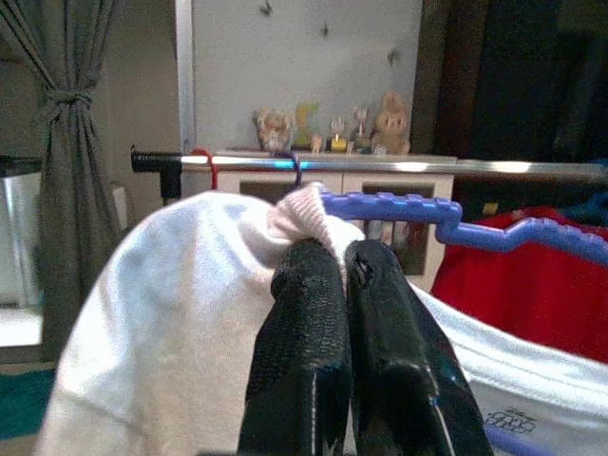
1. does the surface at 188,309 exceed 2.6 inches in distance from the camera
yes
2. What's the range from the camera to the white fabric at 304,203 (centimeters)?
around 10.3 centimeters
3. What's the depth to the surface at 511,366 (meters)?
around 0.162 meters
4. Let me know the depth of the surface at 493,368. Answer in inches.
around 6.3 inches
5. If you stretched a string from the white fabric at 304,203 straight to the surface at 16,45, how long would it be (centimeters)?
around 146.2 centimeters
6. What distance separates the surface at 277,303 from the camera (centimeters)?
around 7.1 centimeters
